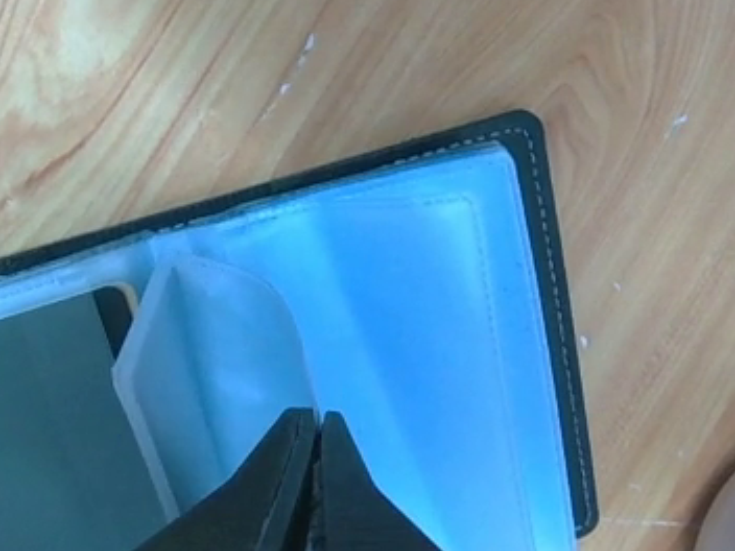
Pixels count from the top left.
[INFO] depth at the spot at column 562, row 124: 19.5 cm
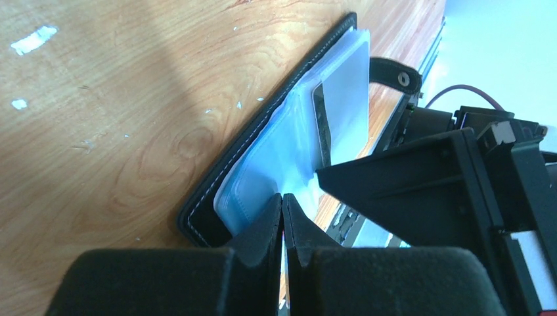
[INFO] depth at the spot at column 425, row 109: 39.0 cm
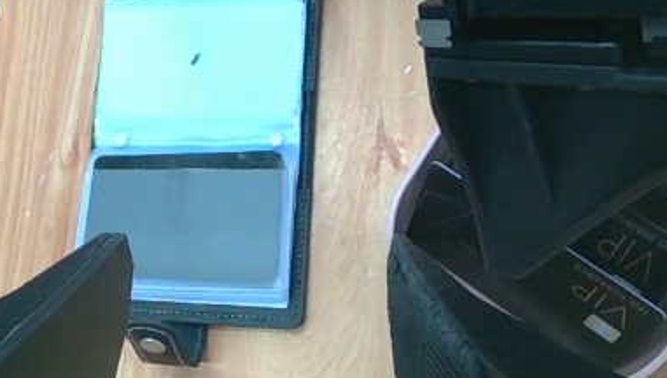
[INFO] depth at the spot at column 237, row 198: 31.1 cm
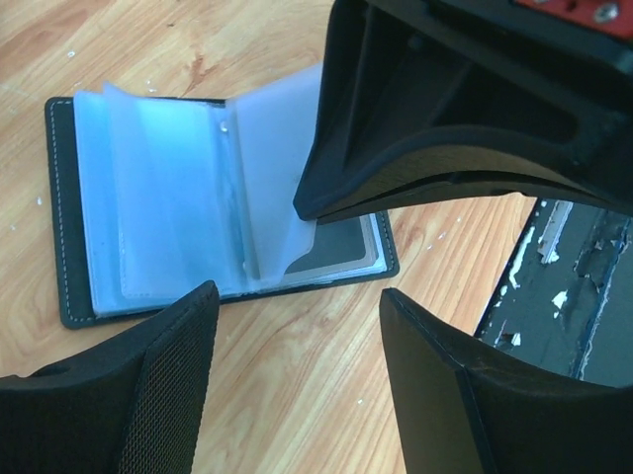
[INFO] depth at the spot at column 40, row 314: 16.9 cm
